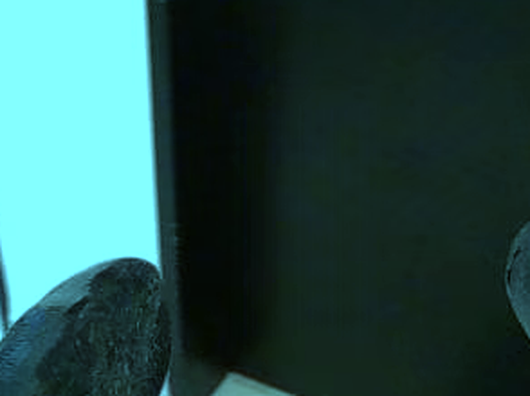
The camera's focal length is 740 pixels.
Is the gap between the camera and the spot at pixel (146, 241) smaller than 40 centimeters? nope
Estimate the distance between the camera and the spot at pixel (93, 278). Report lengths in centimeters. approx. 9.0 centimeters
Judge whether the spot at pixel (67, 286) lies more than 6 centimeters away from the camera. yep
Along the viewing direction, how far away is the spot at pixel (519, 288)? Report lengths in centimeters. approx. 10.0 centimeters
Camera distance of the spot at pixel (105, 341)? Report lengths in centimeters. approx. 8.0 centimeters
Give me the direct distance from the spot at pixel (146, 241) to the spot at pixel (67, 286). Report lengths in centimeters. approx. 92.3 centimeters
